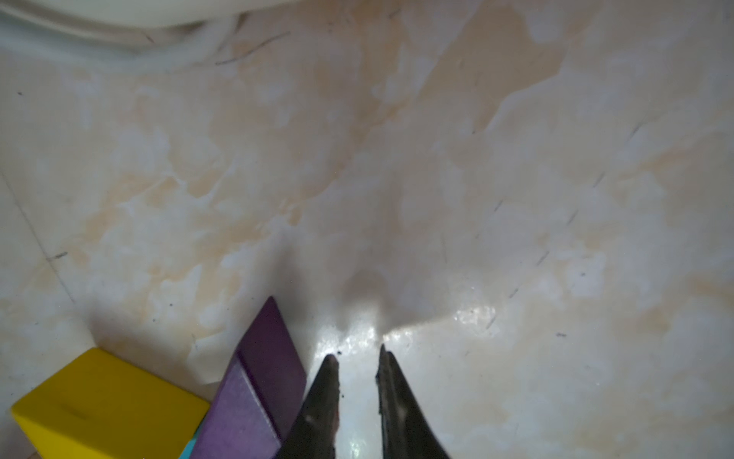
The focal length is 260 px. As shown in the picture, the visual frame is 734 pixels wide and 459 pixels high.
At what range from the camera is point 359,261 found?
10.1 cm

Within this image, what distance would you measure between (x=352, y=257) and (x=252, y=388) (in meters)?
0.052

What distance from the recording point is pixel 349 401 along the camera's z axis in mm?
117

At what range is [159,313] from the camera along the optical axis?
11.2 centimetres

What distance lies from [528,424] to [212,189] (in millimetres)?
163

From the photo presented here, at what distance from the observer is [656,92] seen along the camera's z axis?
82 millimetres

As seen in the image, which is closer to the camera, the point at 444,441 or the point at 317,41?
the point at 317,41

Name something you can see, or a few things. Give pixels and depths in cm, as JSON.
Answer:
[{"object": "purple wedge", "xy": [254, 381], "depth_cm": 8.3}]

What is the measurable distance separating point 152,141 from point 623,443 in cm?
22.8

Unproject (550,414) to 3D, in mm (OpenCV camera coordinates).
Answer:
(84, 79, 113)

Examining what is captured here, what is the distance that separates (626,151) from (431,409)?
11.9cm

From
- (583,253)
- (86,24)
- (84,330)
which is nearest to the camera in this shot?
(86,24)

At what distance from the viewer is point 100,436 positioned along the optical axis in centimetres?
9.7

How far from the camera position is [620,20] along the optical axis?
7.8cm

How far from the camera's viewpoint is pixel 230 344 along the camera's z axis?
11.3 centimetres

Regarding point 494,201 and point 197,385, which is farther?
point 197,385

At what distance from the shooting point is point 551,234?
0.094m

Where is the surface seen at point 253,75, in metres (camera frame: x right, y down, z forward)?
(-0.036, -0.046, 0.087)
